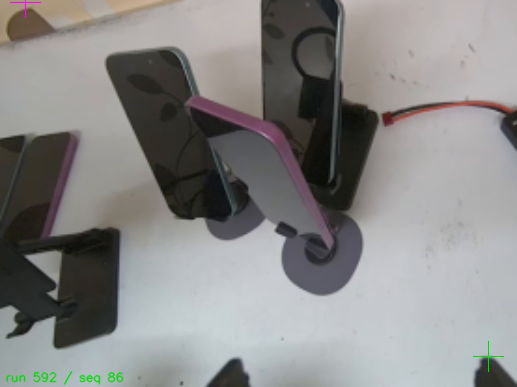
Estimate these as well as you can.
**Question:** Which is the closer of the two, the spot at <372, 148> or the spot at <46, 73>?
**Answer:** The spot at <372, 148>

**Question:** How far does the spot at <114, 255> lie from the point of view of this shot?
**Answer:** 46.9 centimeters

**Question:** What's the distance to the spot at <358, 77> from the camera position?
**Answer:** 40.8 centimeters

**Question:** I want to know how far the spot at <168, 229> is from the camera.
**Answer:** 45.6 centimeters

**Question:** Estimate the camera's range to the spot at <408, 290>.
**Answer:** 30.1 centimeters

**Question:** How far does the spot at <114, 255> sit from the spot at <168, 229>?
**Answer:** 6.7 centimeters

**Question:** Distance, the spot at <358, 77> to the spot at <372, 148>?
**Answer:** 9.8 centimeters

